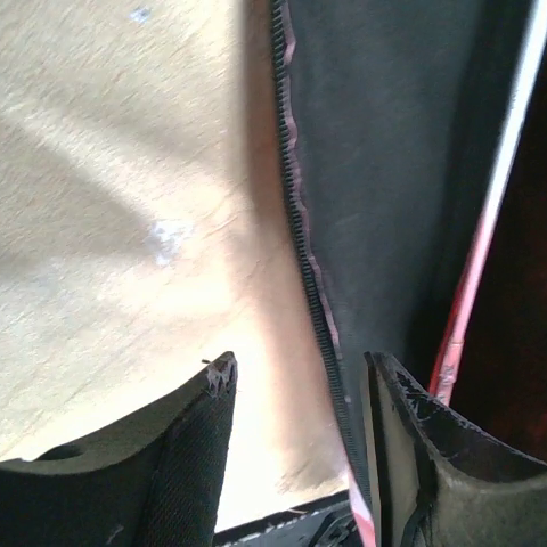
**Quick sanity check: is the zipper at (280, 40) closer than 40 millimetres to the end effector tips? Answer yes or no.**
no

